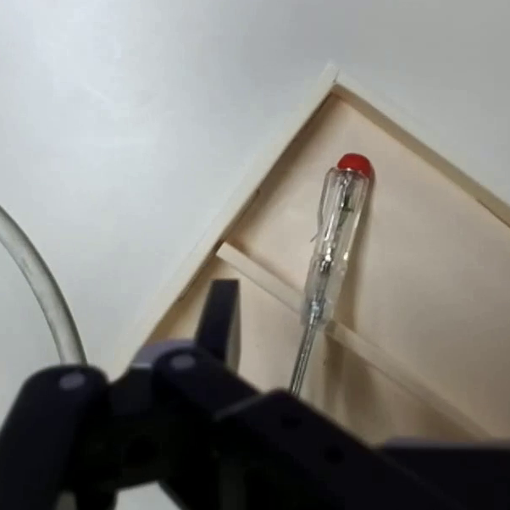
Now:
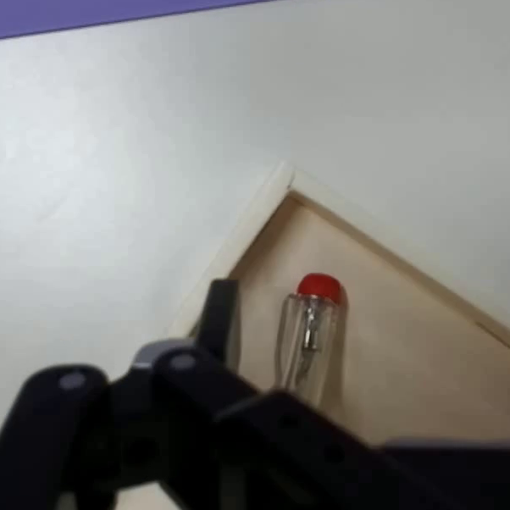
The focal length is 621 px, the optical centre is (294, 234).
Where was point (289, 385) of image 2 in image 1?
[327, 240]
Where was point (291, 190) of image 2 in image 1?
[335, 84]
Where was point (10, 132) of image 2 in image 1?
[118, 36]
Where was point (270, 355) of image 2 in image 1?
[314, 217]
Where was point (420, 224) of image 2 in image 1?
[436, 118]
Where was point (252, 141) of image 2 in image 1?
[305, 48]
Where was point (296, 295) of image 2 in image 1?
[335, 169]
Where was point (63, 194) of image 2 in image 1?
[158, 86]
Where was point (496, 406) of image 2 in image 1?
[490, 265]
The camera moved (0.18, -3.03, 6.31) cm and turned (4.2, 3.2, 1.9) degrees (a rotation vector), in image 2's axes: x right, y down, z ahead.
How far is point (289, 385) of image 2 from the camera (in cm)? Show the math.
Match in image 1: (327, 240)
Lens distortion: small
Without the rotation = (327, 240) rotated by (-4.2, -3.2, -1.9) degrees = (293, 285)
Shift in y = 285 - 385 = -100 px
Pixels from centre = 285 - 234 = 51 px
Depth = (focal length * move down - pixels from centre * move ahead) / shift = (621 * (-3.03) - 51 * 6.31) / (-100) = (-1881.63 - 321.81) / (-100) = -2203.44 / (-100) = 22.0 cm
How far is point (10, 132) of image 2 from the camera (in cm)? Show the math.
Match in image 1: (118, 36)
Lens distortion: small
Without the rotation = (118, 36) rotated by (-4.2, -3.2, -1.9) degrees = (78, 89)
Shift in x = 78 - 10 = 68 px
Pixels from centre = 78 - 294 = -216 px
Depth = (focal length * move right - pixels from centre * move ahead) / shift = (621 * 0.18 - (-216) * 6.31) / 68 = (111.78 - (-1362.96)) / 68 = 1474.74 / 68 = 21.7 cm
